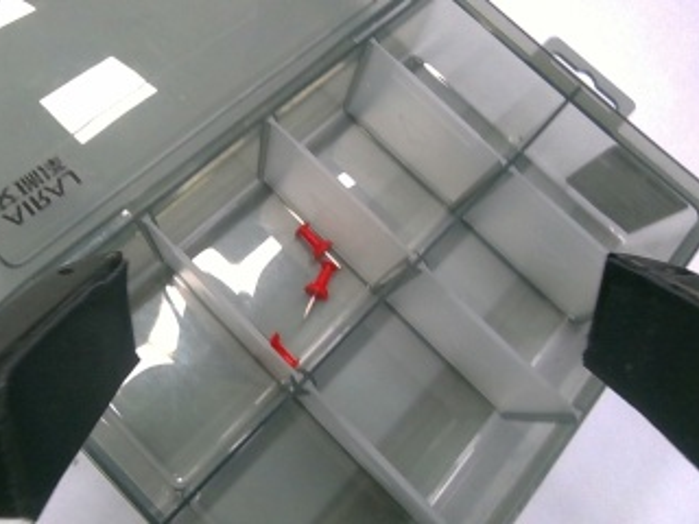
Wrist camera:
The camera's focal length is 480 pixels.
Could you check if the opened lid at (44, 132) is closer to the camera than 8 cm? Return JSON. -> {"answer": false}
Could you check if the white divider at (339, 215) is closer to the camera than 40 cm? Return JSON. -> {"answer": true}
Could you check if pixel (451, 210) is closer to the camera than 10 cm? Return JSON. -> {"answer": false}
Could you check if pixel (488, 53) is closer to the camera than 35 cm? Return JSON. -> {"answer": true}
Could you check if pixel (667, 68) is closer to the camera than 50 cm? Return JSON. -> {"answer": true}
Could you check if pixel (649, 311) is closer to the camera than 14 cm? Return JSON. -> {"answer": true}
